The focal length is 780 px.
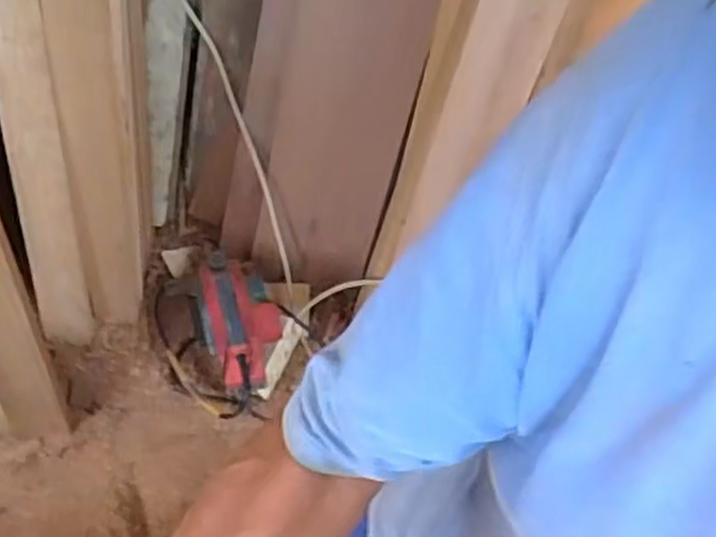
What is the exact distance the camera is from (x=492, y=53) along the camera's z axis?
1131 mm

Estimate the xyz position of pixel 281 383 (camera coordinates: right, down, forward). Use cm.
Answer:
(-14.6, 21.7, 142.4)

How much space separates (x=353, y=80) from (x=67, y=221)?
1.889ft

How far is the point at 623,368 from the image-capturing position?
0.844 feet

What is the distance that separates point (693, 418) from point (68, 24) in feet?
3.758

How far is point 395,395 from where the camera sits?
0.350 m

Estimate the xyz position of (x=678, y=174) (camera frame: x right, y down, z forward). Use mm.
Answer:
(83, -22, 233)

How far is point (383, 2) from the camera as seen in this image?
1421mm

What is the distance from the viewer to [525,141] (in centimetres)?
28.3

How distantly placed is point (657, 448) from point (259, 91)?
124.2 cm

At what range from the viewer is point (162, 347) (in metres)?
1.436

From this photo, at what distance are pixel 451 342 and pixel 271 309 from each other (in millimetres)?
1139

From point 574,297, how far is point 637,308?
21 mm

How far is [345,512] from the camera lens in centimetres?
42.1

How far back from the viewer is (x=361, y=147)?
5.310 feet

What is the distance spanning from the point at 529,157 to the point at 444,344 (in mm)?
81

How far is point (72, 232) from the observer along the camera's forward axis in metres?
1.369

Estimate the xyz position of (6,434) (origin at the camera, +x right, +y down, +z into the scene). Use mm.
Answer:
(-634, 297, 1299)
